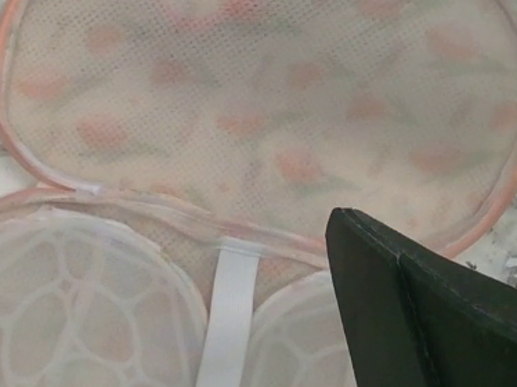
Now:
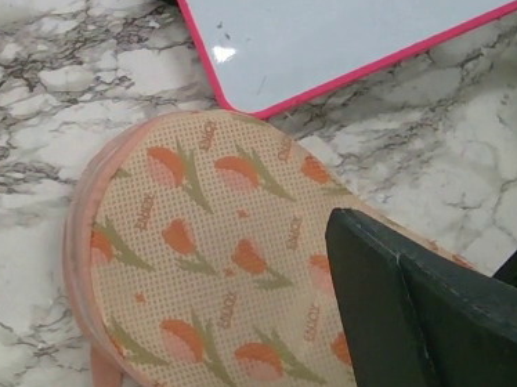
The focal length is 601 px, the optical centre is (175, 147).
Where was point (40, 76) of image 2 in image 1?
out of view
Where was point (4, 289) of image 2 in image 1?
out of view
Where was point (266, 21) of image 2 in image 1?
out of view
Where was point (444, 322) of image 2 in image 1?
on the gripper
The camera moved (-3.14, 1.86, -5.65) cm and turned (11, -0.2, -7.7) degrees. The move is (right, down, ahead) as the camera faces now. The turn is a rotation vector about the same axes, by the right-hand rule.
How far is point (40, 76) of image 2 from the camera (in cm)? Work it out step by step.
Match in image 1: out of view, so can't triangulate
Depth by eye ≈ 44.0 cm
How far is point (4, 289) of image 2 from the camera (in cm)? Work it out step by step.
Match in image 1: out of view, so can't triangulate
Depth by eye ≈ 37.3 cm
